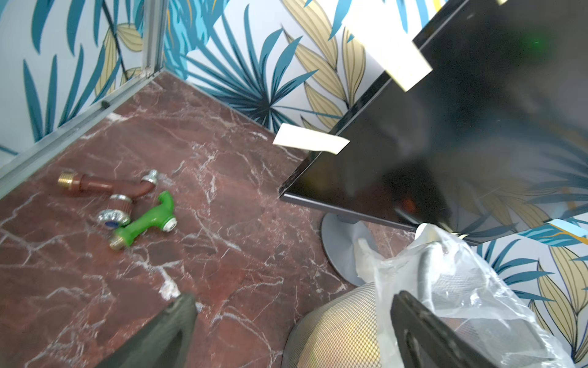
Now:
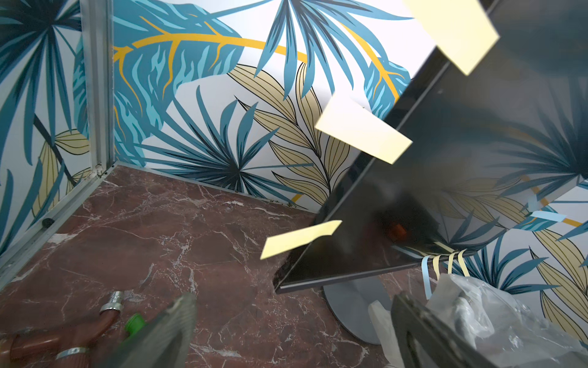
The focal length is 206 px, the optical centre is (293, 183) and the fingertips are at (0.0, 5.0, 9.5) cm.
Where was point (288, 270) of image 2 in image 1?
[293, 180]
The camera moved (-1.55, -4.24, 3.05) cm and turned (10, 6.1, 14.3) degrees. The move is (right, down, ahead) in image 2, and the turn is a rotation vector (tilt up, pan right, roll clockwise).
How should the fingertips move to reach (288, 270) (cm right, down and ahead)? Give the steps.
In image 1: (293, 180)
Lens distortion: small, but non-square pixels can throw off triangulation
Depth ≈ 21.3 cm
Right of the camera ≈ -0.5 cm
Down from the camera ≈ 8.4 cm
Offset = (right, down, depth) - fingertips = (-0.5, 8.4, 21.3) - (0.0, 5.0, 9.5) = (-0.5, 3.4, 11.8) cm
Is that point where the fingertips would close? no
